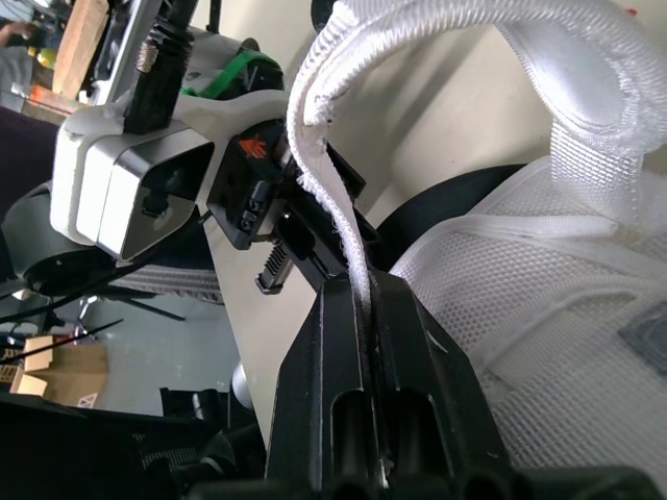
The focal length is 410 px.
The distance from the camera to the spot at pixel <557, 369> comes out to 86 millimeters.
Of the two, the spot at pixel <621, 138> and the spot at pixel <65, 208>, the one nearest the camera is the spot at pixel <621, 138>.
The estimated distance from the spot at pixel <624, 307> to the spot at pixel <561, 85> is 48 millimeters.
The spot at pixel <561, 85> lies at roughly 80 millimeters from the camera.
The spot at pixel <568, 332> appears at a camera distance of 89 millimeters.
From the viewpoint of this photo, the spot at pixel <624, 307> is 85 millimeters away.
